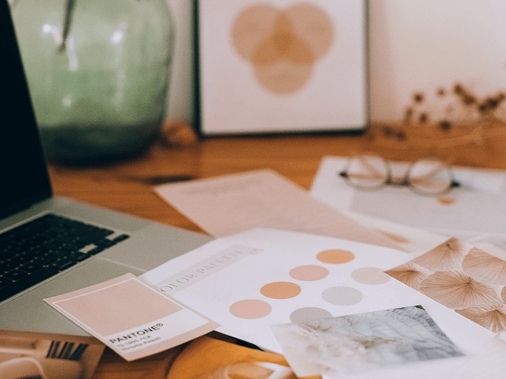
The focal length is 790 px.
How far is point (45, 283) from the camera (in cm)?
61.6
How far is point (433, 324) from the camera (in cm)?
55.6
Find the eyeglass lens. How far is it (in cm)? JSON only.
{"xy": [430, 176], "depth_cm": 84.8}
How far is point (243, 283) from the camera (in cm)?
61.4
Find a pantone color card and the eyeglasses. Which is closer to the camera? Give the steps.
Pantone color card: pixel (131, 316), depth: about 57.4 cm
Eyeglasses: pixel (413, 177), depth: about 85.7 cm
Depths: 57.4 < 85.7
Closer: pantone color card
